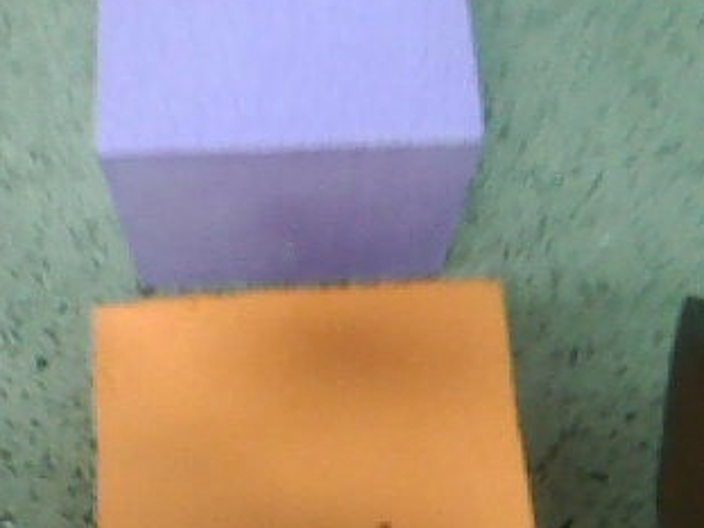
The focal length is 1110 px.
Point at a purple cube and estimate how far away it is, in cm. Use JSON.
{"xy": [290, 125], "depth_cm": 17.2}
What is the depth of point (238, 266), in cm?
21.5
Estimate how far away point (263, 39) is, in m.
0.179
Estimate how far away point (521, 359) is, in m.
0.216
